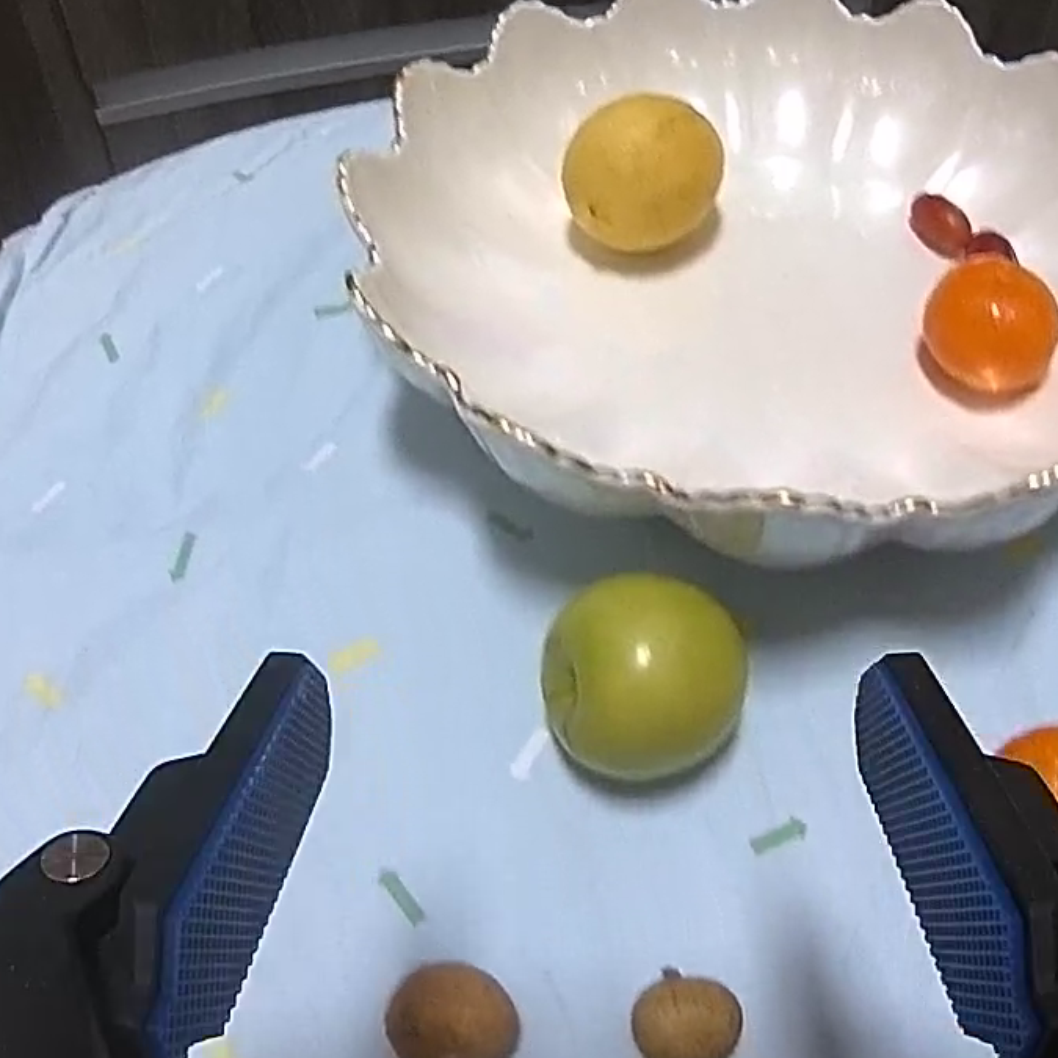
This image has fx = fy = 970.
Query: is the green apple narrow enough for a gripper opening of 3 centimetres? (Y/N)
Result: N.
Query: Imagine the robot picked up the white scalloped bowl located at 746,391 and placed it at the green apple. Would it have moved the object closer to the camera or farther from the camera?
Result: closer
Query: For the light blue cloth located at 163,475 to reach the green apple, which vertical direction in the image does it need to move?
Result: down
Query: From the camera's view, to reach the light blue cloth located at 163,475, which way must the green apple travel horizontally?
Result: left
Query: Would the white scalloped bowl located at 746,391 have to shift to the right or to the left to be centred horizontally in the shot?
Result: left
